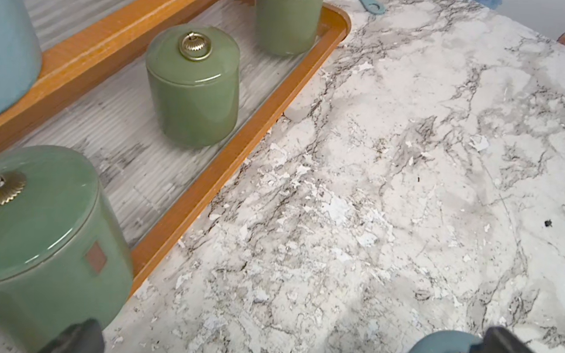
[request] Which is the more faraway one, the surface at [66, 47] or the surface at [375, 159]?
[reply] surface at [375, 159]
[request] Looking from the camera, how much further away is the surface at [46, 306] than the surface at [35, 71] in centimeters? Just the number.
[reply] 2.9
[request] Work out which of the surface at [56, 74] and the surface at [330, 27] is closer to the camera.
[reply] surface at [56, 74]
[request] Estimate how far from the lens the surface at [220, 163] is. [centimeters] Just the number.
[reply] 33.6
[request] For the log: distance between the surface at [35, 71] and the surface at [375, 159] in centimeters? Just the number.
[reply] 30.0
